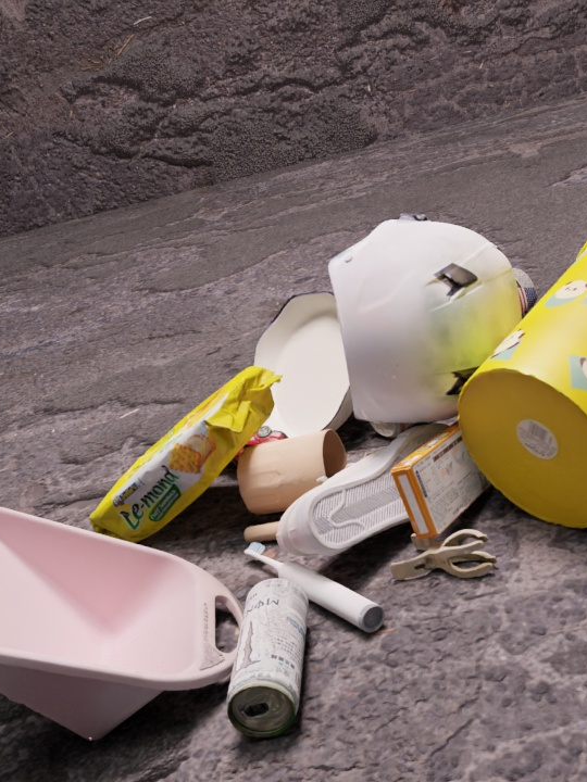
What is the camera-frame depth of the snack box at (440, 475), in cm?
100.4
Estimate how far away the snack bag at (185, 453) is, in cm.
115.2
